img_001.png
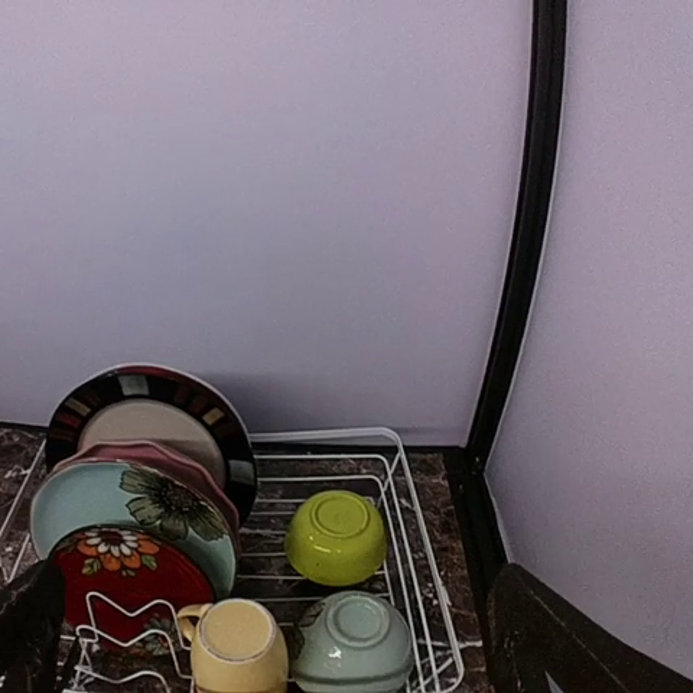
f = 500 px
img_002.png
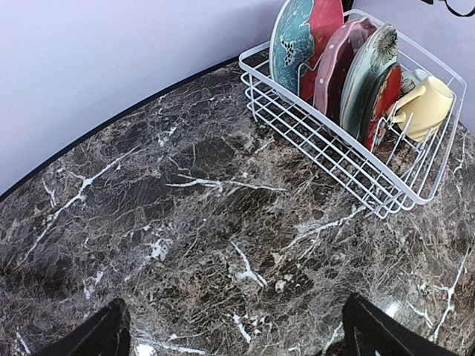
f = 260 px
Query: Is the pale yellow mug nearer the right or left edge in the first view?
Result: left
